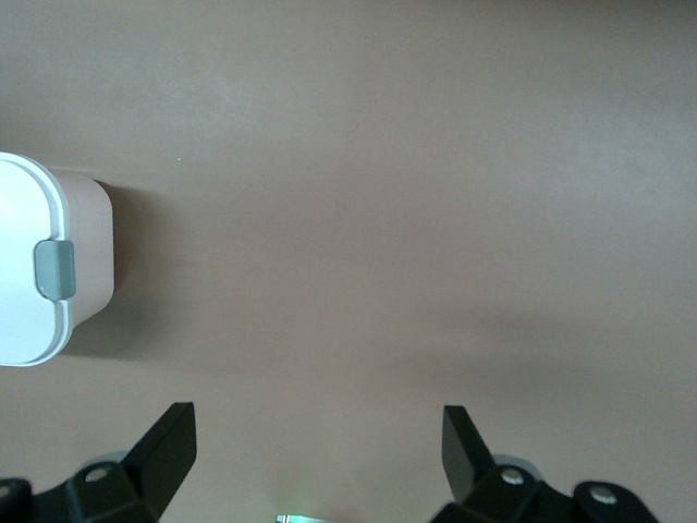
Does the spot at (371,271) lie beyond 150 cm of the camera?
No

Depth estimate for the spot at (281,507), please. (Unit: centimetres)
~67.5 cm

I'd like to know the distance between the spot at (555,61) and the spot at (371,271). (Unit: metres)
~0.368 m

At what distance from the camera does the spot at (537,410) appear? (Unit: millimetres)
~632 mm

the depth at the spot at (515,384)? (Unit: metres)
~0.626 m

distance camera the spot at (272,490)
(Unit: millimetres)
~670 mm

